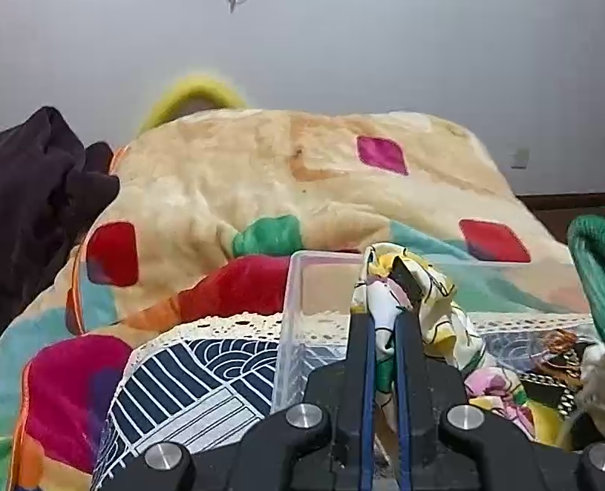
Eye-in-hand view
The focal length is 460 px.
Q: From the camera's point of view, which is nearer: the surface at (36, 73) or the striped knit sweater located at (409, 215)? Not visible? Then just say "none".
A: none
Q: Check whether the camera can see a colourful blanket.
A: yep
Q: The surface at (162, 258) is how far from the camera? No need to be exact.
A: 23 inches.
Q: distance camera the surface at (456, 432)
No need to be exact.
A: Close to 3 inches.
